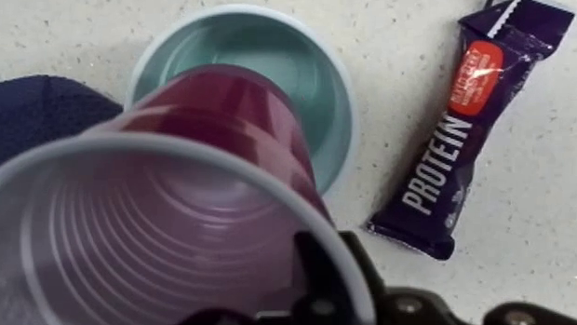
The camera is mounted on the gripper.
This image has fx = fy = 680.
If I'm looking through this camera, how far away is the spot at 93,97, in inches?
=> About 14.9 inches
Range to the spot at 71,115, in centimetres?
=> About 36.9 centimetres
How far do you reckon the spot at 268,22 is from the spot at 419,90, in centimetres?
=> About 9.1 centimetres
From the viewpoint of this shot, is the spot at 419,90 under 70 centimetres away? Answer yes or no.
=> Yes
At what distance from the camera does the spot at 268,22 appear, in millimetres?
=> About 378 millimetres
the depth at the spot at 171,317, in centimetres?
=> About 19.6 centimetres
